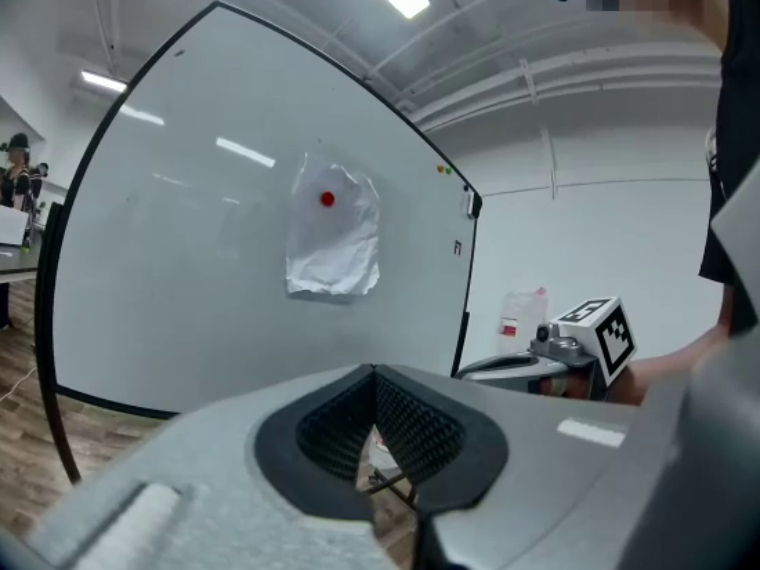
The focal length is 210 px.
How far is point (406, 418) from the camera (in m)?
0.073
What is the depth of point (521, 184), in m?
1.399
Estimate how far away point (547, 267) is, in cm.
115.4
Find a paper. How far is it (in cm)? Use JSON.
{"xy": [333, 239], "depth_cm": 45.7}
